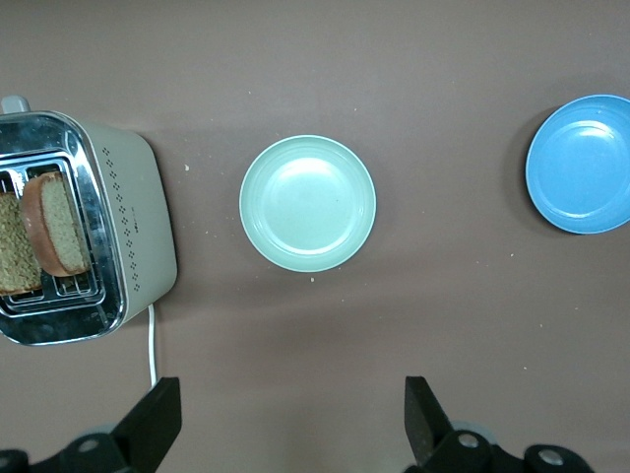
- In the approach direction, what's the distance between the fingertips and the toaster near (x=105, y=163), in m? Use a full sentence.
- The approach-axis offset between the TCP and the toaster near (x=105, y=163) is 0.263 m.
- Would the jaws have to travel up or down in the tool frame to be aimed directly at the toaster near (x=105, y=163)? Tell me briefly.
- The gripper should go up.
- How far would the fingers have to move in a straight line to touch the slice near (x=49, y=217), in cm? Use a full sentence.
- From the fingertips, the distance to the slice near (x=49, y=217) comes to 32.8 cm.
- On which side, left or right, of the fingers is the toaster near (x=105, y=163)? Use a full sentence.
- Relative to the end effector, the toaster near (x=105, y=163) falls on the left.
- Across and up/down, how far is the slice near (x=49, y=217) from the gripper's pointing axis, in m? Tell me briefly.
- It's 0.247 m left and 0.067 m up.
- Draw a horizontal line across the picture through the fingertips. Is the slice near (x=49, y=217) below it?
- No.
